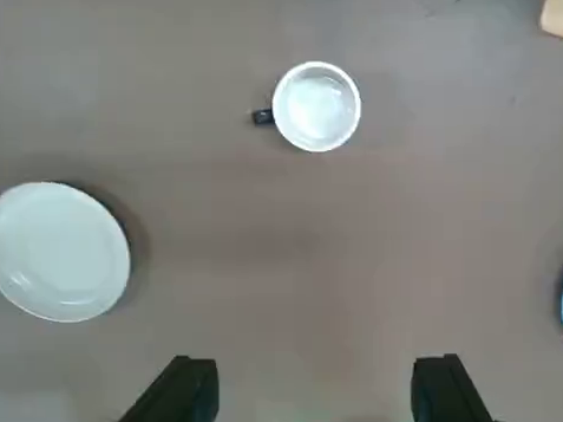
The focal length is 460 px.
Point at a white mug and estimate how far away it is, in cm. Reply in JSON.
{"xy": [315, 110], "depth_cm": 56.8}
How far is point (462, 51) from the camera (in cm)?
56.0
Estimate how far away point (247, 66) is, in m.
0.567
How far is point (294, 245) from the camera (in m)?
0.629
